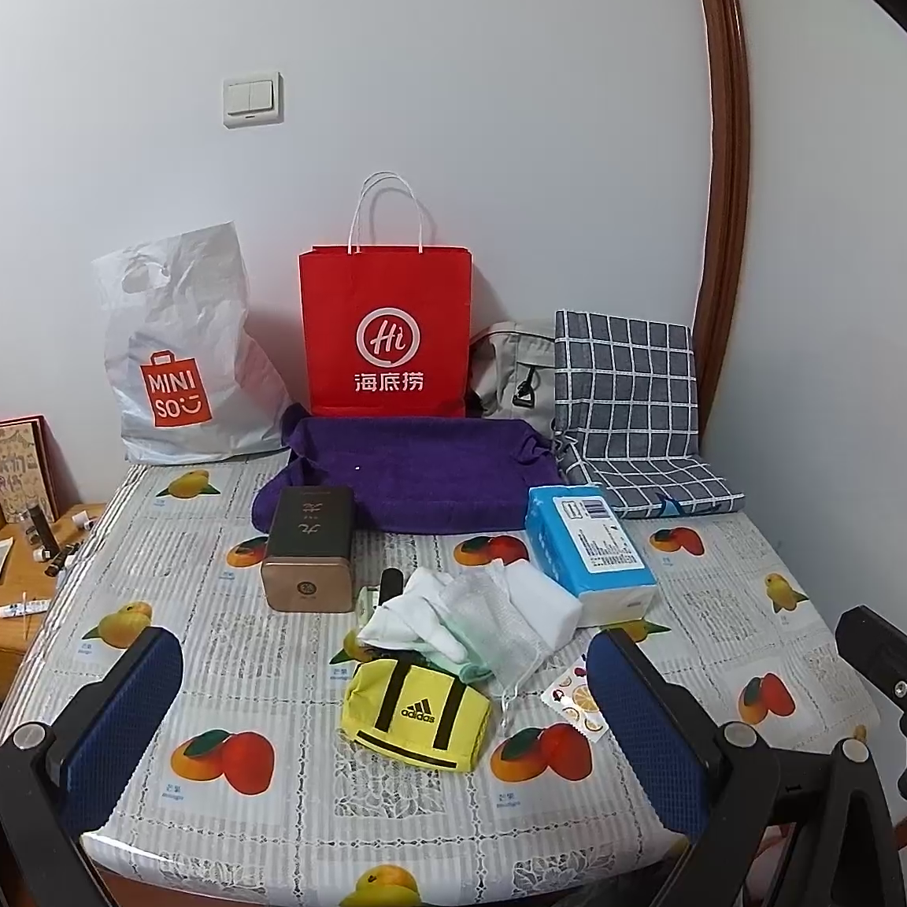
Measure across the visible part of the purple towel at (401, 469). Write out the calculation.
True size ≈ 35.3 cm
Edge pixels: (281, 468), (561, 471)
Size in pixels = √((561 - 281)² + (471 - 468)²) = 280 px
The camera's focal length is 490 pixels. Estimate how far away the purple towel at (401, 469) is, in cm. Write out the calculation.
Depth = focal length × true size / size in pixels = 490 × 35.3 / 280 = 61.8 cm
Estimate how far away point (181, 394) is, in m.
0.567
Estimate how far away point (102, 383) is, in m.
0.753
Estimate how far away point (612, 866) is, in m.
0.247
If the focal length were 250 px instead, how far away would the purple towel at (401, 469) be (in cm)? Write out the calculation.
Depth = focal length × true size / size in pixels = 250 × 35.3 / 280 = 31.5 cm
